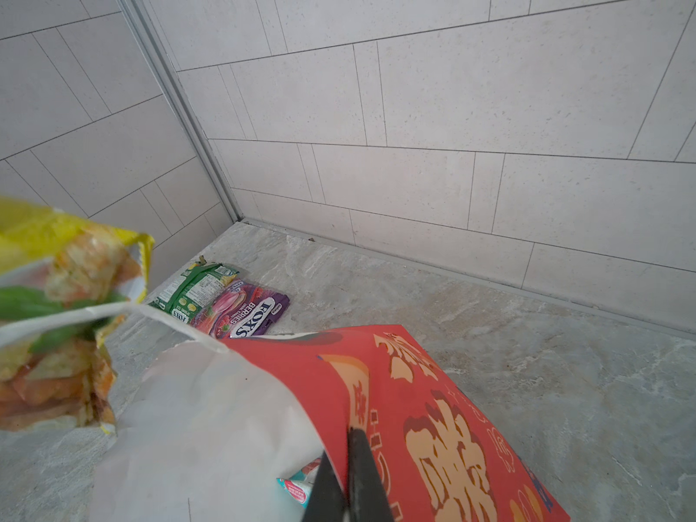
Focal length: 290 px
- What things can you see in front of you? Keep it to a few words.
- Red bag, colourful packets, marbled surface, tiled walls.
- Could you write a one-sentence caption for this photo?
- An open red paper bag with gold characters sits on a grey marbled surface among several colourful packets.
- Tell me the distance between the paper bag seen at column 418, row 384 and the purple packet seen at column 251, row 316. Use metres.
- Around 0.44 meters.
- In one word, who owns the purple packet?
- Unknown.
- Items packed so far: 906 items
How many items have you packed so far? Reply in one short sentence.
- I have packed 906 items so far.
